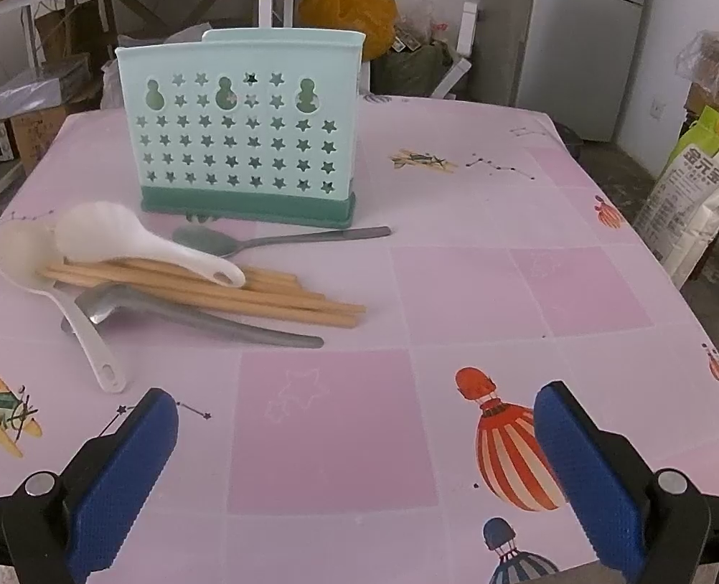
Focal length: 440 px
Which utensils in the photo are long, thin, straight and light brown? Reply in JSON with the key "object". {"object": "chopsticks"}
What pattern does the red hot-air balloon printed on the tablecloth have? It has red and white vertical stripes.
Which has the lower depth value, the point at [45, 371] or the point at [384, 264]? The point at [45, 371]
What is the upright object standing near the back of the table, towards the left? It is a utensil holder.
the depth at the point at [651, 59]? 141.4 centimetres
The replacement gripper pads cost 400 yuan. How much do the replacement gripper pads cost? The replacement gripper pads cost 400 yuan.
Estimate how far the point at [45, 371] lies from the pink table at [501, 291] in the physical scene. 29.4 centimetres
